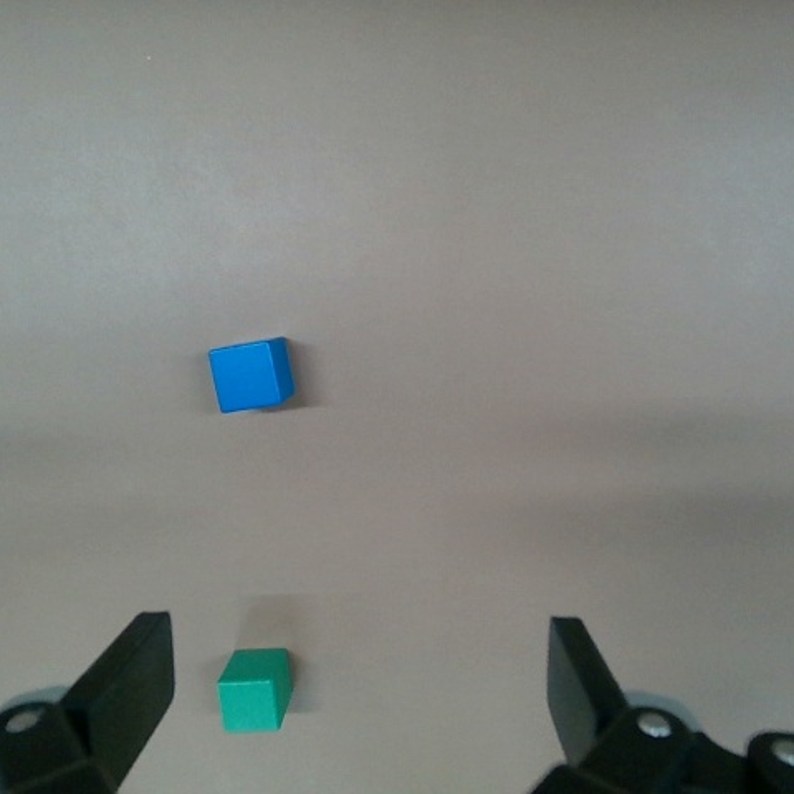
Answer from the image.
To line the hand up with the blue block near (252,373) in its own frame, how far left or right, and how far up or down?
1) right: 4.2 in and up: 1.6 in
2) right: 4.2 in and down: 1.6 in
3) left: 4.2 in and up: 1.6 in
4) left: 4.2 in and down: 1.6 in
3) left: 4.2 in and up: 1.6 in
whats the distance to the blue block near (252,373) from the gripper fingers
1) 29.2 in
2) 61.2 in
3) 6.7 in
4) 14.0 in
4) 14.0 in
